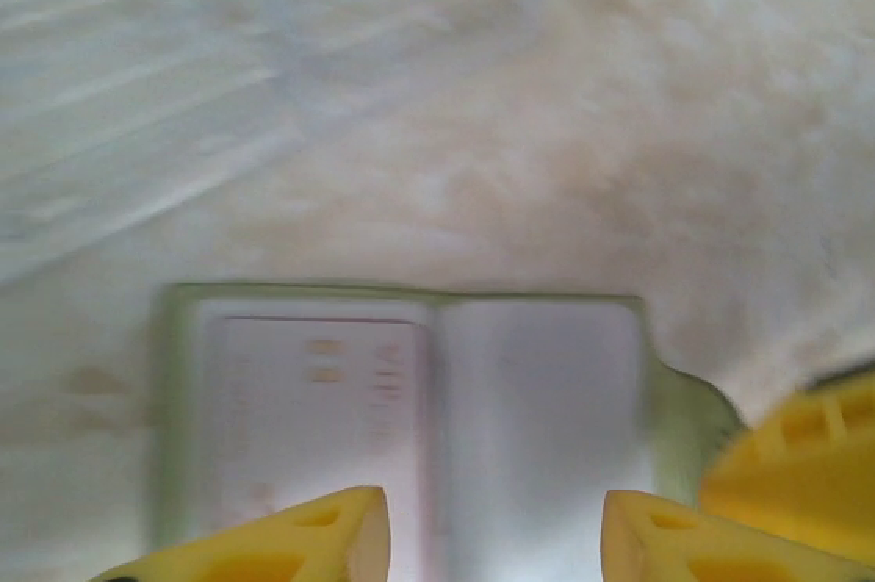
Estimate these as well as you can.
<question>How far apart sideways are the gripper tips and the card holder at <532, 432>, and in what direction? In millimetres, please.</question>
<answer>12 millimetres right</answer>
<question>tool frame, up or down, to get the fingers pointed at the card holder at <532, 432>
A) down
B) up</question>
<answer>A) down</answer>
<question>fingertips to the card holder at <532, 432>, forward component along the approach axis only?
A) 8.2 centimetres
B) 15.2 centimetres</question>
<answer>A) 8.2 centimetres</answer>
